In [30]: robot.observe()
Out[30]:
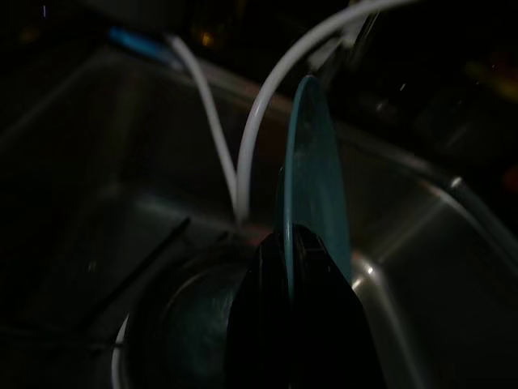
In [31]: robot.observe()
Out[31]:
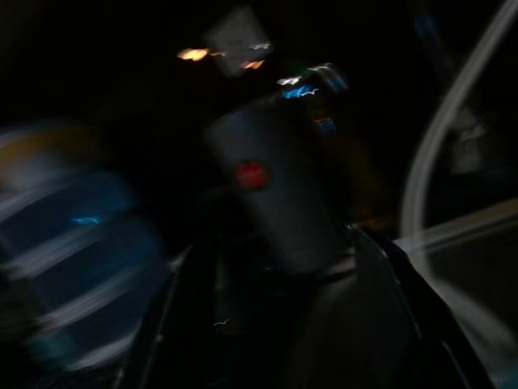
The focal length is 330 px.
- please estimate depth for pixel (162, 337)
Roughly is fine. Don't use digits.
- seven centimetres
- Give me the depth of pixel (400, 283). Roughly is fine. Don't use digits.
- eight centimetres
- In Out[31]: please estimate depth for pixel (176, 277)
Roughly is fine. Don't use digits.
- nine centimetres
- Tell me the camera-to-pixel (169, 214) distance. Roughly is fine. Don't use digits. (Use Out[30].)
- forty-four centimetres
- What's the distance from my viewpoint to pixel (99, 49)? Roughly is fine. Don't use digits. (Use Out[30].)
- thirty centimetres
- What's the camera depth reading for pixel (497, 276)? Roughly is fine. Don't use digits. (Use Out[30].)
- thirty-eight centimetres
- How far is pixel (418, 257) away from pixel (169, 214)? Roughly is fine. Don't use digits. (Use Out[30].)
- thirty-five centimetres
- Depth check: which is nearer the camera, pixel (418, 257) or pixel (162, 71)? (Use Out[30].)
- pixel (162, 71)
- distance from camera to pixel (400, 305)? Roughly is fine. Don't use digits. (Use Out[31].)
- seven centimetres
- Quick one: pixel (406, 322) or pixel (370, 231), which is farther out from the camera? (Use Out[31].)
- pixel (370, 231)
